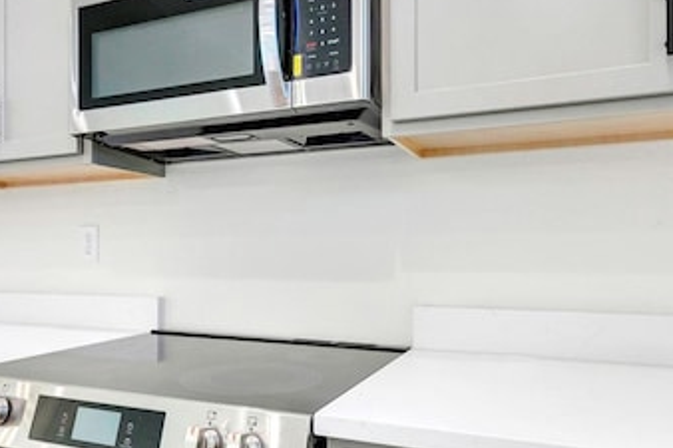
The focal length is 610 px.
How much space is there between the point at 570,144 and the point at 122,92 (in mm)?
1036

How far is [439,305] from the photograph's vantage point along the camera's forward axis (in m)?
1.49

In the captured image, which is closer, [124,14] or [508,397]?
[508,397]

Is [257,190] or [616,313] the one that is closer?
[616,313]

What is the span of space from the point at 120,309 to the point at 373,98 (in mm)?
1057

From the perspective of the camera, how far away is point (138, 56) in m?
1.41

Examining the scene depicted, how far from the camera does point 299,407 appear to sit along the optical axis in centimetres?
98

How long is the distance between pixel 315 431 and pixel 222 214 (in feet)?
3.05

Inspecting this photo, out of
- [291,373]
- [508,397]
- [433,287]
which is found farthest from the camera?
[433,287]

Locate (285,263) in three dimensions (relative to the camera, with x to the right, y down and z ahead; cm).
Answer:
(-14, 11, 165)

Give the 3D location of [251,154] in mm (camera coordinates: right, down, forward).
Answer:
(-238, -192, 1690)

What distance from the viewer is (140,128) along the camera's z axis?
1.41 metres

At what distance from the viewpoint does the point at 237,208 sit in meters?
1.72

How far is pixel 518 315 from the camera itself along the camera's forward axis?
139 centimetres

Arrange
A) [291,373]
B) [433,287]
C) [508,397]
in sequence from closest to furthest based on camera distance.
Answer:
1. [508,397]
2. [291,373]
3. [433,287]

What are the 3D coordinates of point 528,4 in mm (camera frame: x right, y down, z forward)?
(346, -397, 1139)

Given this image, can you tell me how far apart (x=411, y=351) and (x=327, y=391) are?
0.42m

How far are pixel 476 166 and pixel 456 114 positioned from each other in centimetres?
32

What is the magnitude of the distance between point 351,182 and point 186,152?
47 centimetres

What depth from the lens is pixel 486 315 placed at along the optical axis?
4.65 ft

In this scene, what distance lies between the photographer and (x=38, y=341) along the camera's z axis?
162cm

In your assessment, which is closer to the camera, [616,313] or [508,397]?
[508,397]

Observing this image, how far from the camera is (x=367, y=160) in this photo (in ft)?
5.17
